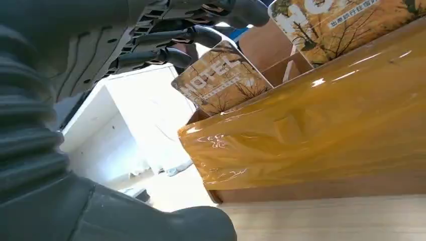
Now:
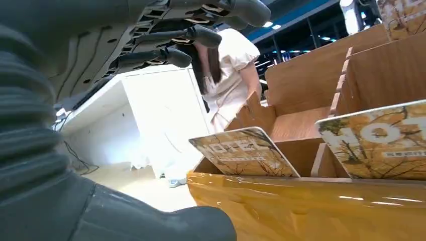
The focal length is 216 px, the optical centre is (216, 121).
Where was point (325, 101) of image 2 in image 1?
hidden
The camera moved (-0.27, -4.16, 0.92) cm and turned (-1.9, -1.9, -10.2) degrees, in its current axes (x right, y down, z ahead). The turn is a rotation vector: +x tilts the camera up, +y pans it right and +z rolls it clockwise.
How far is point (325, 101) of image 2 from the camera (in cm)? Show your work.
In image 1: hidden, so can't triangulate
Depth: about 23.0 cm
